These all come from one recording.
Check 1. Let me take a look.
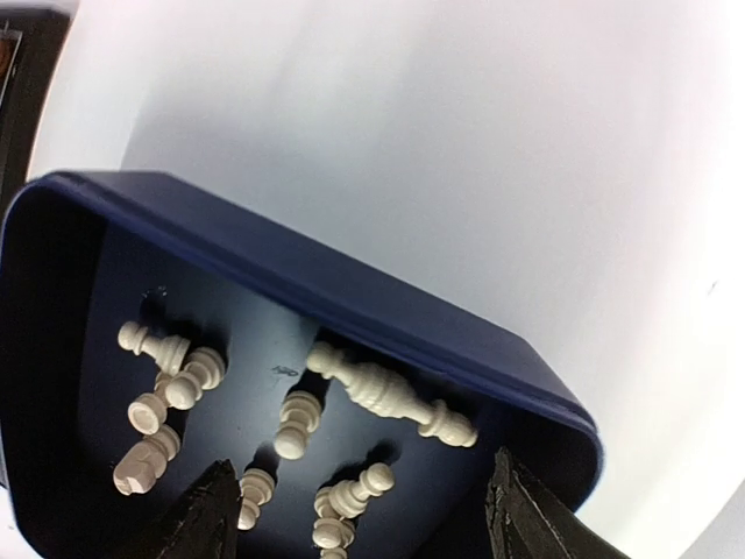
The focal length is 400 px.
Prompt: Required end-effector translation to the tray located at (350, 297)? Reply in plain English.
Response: The arm brings its fingertips to the tray located at (350, 297) by translating the gripper 2 millimeters left, 43 millimeters up and 22 millimeters forward.

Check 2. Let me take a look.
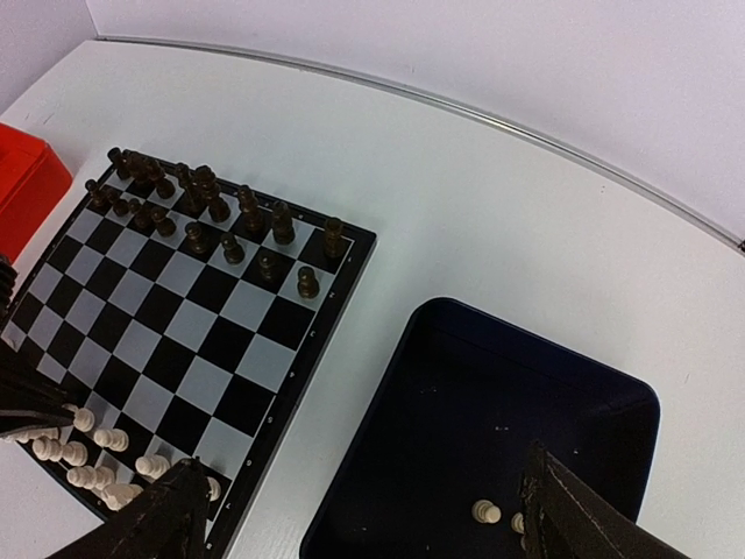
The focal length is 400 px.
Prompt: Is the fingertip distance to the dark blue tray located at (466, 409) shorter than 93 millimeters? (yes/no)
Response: No.

